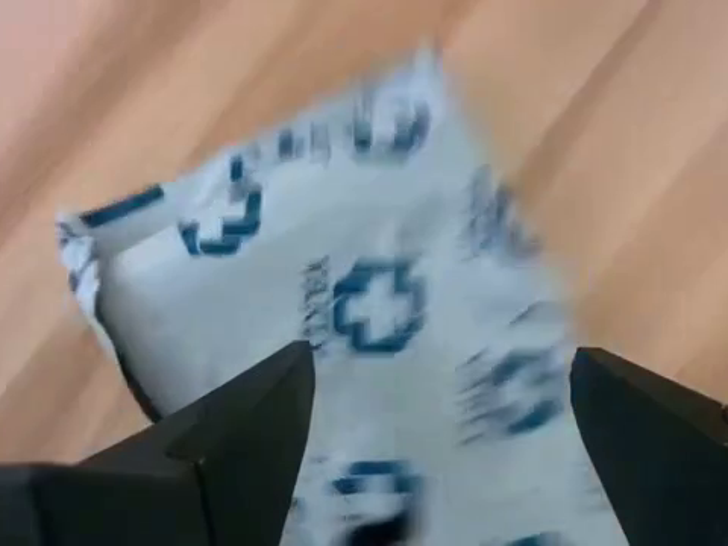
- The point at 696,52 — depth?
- 15.4 cm
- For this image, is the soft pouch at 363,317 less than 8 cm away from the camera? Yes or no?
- no
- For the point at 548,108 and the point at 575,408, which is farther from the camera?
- the point at 548,108
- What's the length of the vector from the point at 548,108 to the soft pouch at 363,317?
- 9.1 cm
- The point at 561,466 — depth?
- 17.4 cm
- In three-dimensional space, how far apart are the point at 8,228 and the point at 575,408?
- 17.2 cm
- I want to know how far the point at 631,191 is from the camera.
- 16.0 cm
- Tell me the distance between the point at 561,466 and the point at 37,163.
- 20.3 cm
